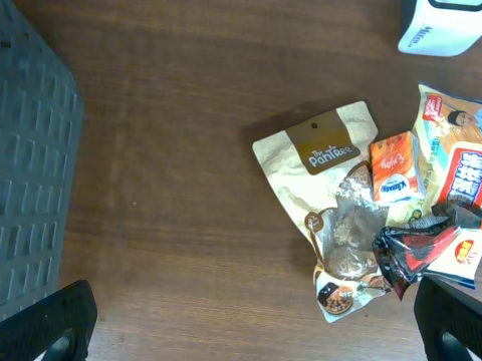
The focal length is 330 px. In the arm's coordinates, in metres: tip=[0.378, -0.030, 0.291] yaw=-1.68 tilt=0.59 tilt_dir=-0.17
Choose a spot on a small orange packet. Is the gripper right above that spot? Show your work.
Small orange packet: pixel (399, 187)
Spot straight below the gripper: (246, 240)
Gap right in the image ≈ 0.163 m
Gap up in the image ≈ 0.062 m
Image right, in the arm's axes = (cos(yaw), sin(yaw)) = (cos(-1.68), sin(-1.68)) = (-0.109, -0.994)
Image up, in the arm's axes = (-sin(yaw), cos(yaw)) = (0.994, -0.109)
Move = gap right × image right + gap up × image up = 0.163 × (-0.109, -0.994) + 0.062 × (0.994, -0.109) = (0.044, -0.169) m
New position = tip + move = (0.378, -0.030) + (0.044, -0.169) = (0.422, -0.199) m
Length of the move = √(0.044² + (-0.169)²) = 0.175 m
Lined up (within 0.02 m)? 0.175 ≥ 0.02, so no
